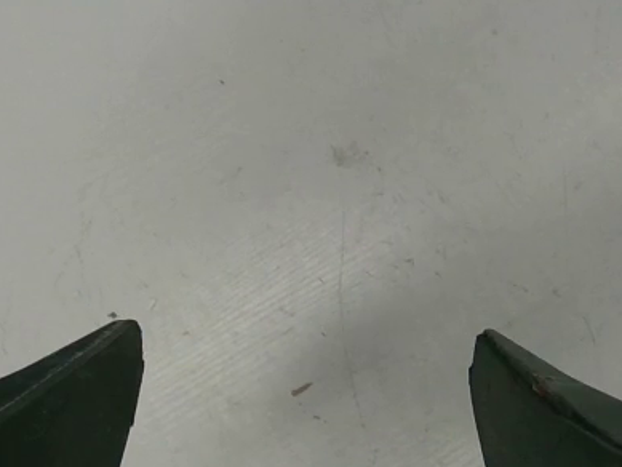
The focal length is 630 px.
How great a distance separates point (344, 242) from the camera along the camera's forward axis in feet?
1.128

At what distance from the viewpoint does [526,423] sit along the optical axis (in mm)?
104

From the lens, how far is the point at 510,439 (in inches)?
4.45

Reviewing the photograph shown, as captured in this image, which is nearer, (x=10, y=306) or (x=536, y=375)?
(x=536, y=375)

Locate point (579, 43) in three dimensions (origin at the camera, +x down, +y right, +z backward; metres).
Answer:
(-0.105, 0.150, -0.351)

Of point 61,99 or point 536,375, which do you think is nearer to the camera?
point 536,375

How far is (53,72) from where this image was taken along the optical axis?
0.364 m

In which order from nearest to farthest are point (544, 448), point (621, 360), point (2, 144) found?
1. point (544, 448)
2. point (621, 360)
3. point (2, 144)

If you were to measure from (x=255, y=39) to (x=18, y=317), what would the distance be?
0.667 feet

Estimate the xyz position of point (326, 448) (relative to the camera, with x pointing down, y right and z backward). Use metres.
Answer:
(0.115, 0.009, -0.330)

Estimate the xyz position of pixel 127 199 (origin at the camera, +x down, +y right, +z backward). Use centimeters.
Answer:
(-1.9, -10.2, -35.3)

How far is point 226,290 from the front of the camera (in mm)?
343

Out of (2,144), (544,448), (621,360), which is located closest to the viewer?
(544,448)

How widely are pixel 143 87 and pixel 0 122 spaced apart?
8.4 cm

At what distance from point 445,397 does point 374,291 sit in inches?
2.66

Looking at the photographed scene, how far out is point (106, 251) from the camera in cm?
34.9

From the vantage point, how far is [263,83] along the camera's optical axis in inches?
14.06

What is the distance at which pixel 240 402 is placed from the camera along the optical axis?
335 millimetres

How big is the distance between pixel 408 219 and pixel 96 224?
17.2cm

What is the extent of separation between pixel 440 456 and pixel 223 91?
0.761 feet

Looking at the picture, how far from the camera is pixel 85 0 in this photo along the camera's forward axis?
368 millimetres

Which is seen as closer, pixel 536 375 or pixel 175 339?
pixel 536 375

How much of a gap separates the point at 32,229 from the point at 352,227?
7.01 inches
